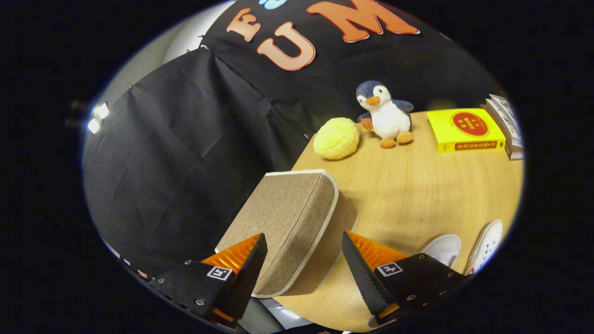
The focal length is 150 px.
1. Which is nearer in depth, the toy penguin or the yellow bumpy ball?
toy penguin
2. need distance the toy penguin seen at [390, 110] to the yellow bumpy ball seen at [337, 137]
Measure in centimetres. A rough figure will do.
21
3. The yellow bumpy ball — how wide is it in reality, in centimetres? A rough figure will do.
16
